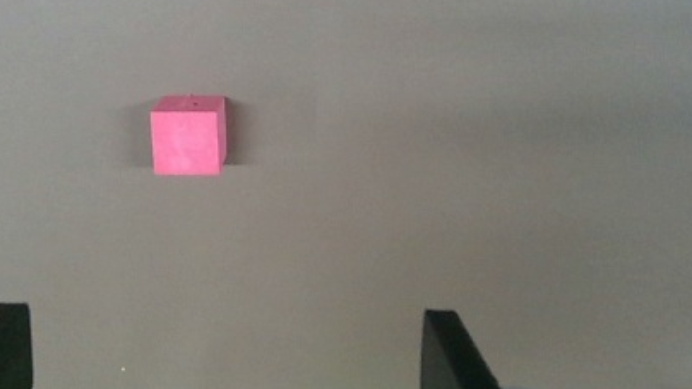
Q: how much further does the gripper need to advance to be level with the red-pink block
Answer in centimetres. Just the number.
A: 42.9
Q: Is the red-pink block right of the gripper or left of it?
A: left
